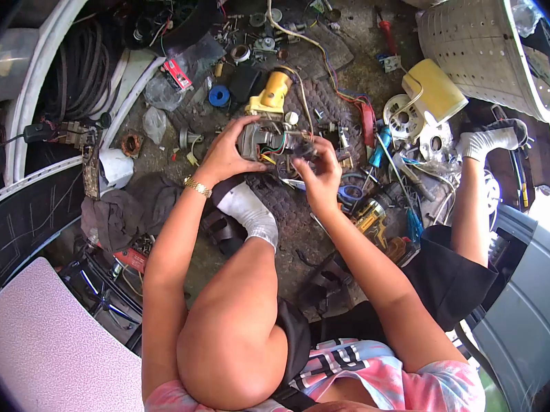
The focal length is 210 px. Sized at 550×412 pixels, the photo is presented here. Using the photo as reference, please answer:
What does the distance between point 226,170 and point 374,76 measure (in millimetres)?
432

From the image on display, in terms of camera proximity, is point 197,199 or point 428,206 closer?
point 197,199

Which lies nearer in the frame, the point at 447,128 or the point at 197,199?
the point at 197,199

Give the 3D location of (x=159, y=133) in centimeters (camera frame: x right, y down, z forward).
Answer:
(-32.4, -20.4, 50.6)

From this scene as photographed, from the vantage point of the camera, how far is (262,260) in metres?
0.349

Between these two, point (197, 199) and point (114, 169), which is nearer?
point (197, 199)

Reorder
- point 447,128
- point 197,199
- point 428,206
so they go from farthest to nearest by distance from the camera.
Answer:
point 428,206 → point 447,128 → point 197,199

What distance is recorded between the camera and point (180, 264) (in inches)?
12.49

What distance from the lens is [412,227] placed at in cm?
53.7

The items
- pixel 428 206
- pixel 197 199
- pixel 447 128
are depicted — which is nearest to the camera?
pixel 197 199

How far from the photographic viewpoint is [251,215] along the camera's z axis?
48.6 centimetres

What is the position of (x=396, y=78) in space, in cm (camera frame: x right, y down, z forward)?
(31.4, -33.2, 41.1)

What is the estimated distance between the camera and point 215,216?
543 millimetres

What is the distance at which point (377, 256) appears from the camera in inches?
12.91

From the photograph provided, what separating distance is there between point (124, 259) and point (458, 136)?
1.132 metres

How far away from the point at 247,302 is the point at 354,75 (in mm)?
535

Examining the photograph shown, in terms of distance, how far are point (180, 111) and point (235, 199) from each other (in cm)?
29.4

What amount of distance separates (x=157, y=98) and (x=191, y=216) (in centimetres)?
39.3

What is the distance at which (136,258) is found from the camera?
1.821 ft

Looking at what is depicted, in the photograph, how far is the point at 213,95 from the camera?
17.74 inches

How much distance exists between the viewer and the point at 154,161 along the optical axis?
0.563 metres

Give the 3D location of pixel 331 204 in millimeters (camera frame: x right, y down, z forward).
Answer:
(95, -3, 352)

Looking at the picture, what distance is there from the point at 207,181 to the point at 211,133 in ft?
0.645
